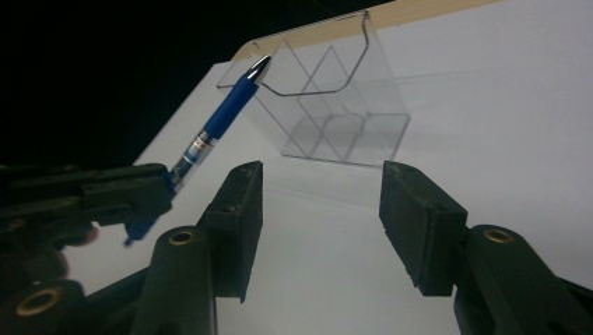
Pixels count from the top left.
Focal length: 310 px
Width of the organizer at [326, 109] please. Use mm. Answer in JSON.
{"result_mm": 127}

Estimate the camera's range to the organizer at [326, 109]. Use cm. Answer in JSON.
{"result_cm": 21}

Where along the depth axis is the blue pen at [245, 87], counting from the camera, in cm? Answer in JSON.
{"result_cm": 16}

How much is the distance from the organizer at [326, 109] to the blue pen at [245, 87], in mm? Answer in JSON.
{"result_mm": 70}

